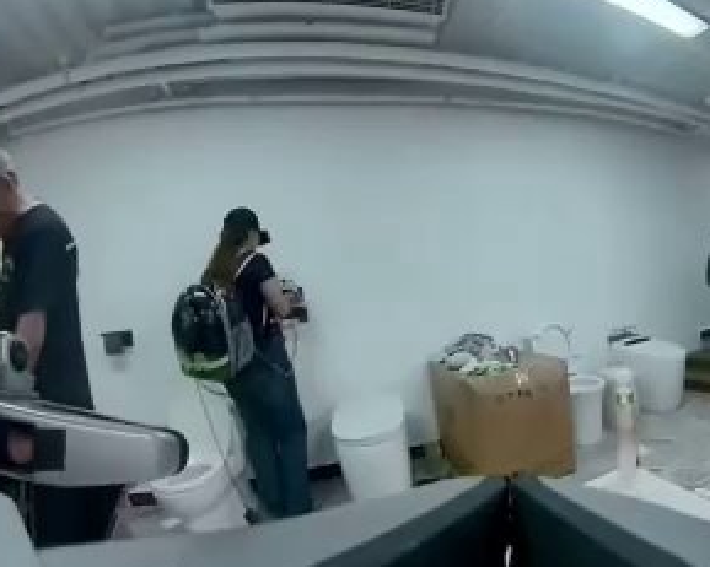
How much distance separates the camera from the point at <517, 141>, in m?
2.654 m
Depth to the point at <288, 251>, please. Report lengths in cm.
254.2 cm
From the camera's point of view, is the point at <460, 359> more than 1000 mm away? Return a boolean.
true
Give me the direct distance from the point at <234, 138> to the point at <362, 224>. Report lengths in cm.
105.3 cm
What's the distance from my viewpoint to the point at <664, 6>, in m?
1.277 m
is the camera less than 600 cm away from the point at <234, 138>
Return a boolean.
true
